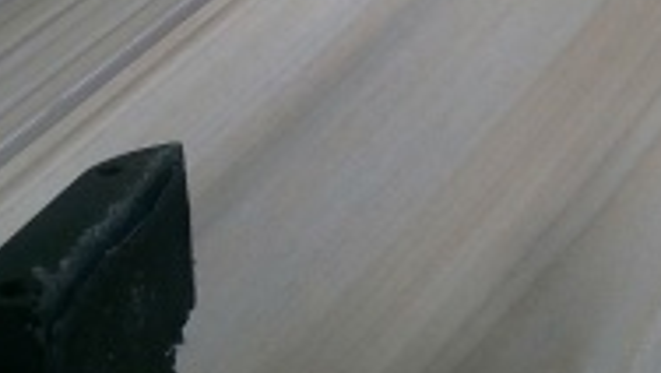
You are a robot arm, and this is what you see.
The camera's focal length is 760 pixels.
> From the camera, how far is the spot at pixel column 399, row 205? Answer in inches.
6.1 in
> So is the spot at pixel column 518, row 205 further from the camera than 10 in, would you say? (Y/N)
N
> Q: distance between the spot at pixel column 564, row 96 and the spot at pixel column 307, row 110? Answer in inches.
2.3 in
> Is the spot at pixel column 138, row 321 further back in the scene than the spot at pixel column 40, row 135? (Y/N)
N
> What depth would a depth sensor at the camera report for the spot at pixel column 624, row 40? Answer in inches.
6.8 in
